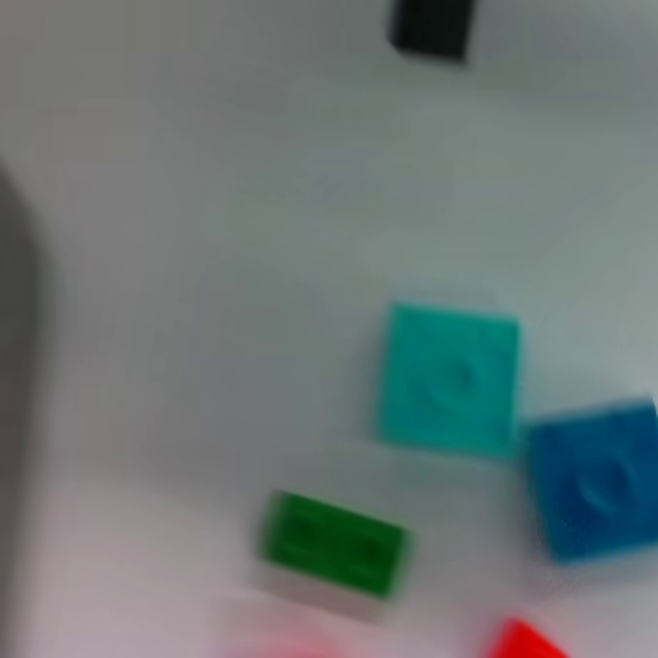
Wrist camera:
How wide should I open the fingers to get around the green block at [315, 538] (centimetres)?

1.5 centimetres

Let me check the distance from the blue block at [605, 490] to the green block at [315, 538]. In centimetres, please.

Estimated: 6.5 centimetres.

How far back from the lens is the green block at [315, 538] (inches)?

Maybe 9.1 inches.

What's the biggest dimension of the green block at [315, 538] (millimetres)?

Somewhere around 32 millimetres.

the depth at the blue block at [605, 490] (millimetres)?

Maybe 235 millimetres.

